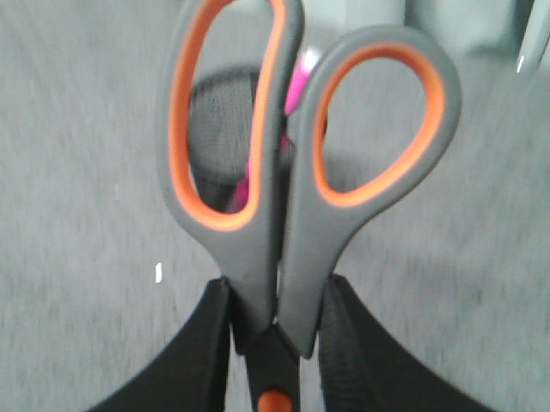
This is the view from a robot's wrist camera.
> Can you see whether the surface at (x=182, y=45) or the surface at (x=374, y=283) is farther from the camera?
the surface at (x=374, y=283)
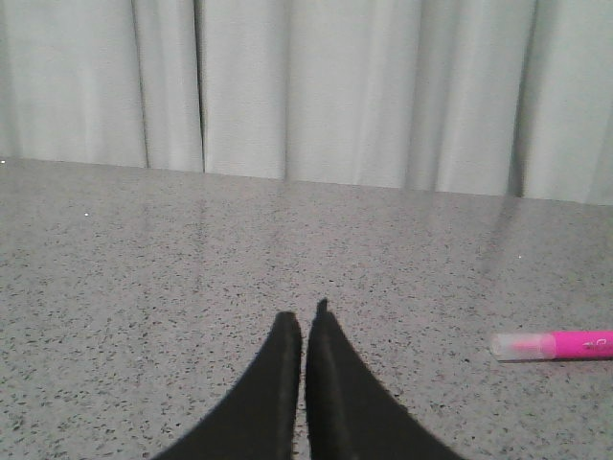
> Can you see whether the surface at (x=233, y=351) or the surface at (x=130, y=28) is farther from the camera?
the surface at (x=130, y=28)
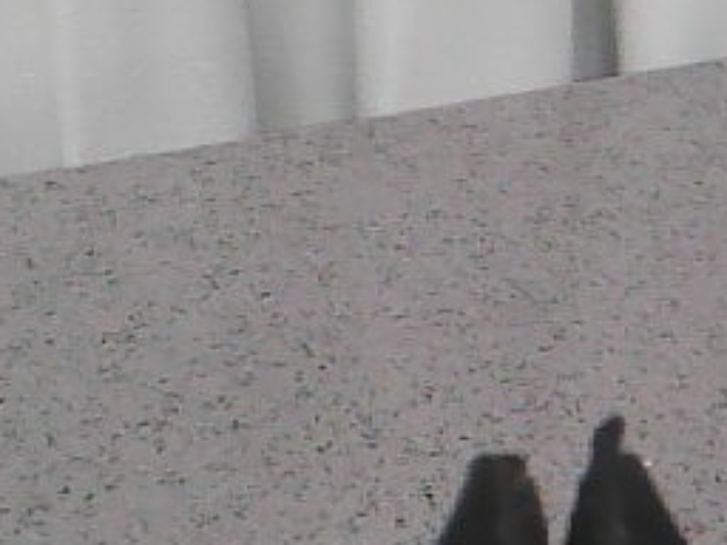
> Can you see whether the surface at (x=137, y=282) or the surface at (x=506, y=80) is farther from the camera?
the surface at (x=506, y=80)
